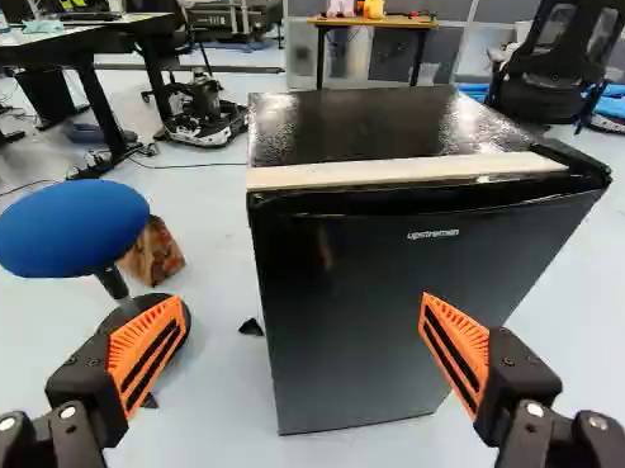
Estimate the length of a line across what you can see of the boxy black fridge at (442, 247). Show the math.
Real size ≈ 44.8 cm
Edges: (256, 266), (570, 235)
Size in the image = √((570 − 256)² + (266 − 235)²) = 316 px
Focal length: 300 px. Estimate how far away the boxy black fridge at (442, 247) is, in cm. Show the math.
Depth = focal length × real size ÷ size in the image = 300 × 44.8 ÷ 316 = 42.5 cm
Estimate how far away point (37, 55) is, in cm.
136.5
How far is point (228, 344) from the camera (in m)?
1.07
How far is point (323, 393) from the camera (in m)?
0.68
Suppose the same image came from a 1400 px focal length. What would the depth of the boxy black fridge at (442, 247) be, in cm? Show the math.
Depth = focal length × real size ÷ size in the image = 1400 × 44.8 ÷ 316 = 198.5 cm
